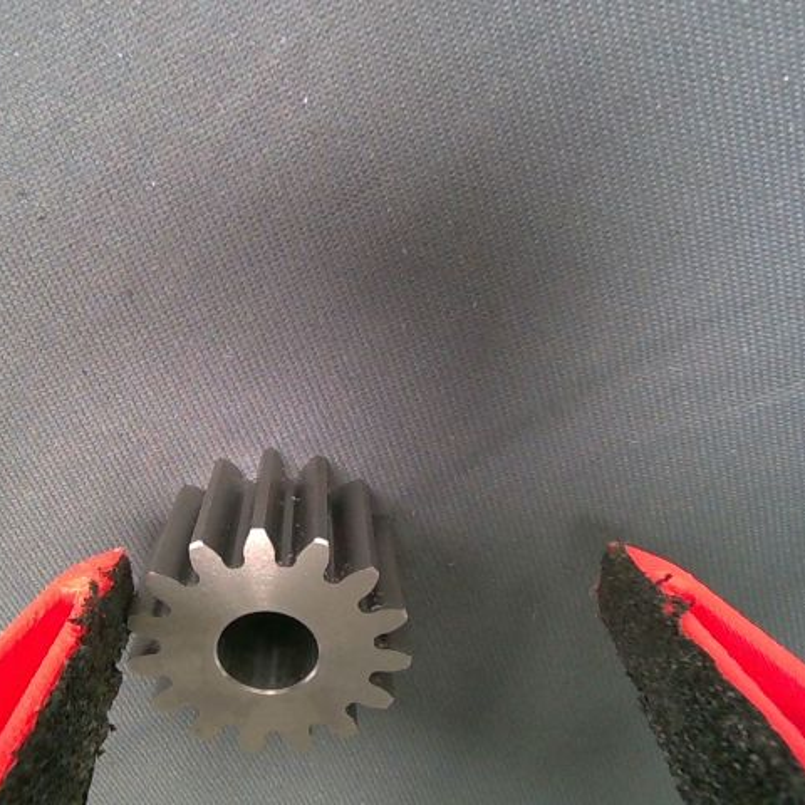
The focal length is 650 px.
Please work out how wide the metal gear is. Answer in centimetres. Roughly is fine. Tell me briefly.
In reality, the metal gear is 4 centimetres wide.
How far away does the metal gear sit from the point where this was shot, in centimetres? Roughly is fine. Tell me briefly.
Along the camera's viewing axis, the metal gear is 9 centimetres out.
